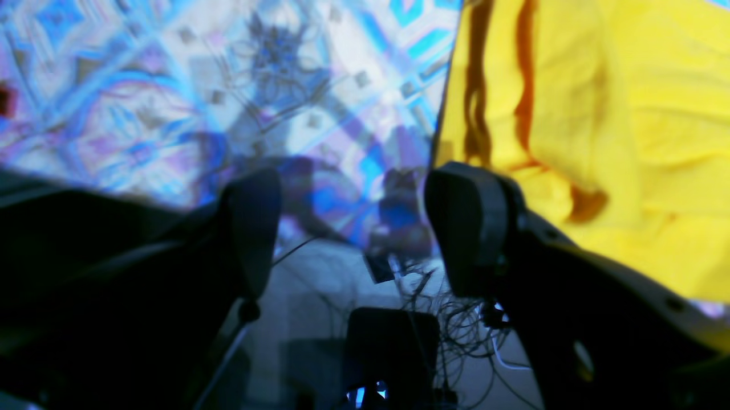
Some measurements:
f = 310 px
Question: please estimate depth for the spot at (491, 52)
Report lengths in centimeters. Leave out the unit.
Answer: 15

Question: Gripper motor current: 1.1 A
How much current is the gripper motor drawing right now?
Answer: The gripper motor is drawing 1.1 A.

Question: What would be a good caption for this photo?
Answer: A robot gripper hovers at the edge of a colorful patterned surface beside a bright yellow cloth.

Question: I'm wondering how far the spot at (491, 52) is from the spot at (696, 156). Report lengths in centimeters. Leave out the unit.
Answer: 12

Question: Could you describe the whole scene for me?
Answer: Two dark gripper fingers reach in over a surface covered with a patterned, tile-like design in blues, whites and purples, with a rumpled yellow cloth lying on it. Beyond the edge of the surface, the dim area below shows a tangle of thin cables and a dark object with small bright lights or reflections. The picture is a bit blurry, and shadows fall across the pattern.

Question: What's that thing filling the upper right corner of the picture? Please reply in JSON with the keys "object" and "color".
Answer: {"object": "crumpled cloth", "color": "yellow"}

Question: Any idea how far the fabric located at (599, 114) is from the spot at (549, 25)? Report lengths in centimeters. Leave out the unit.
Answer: 5

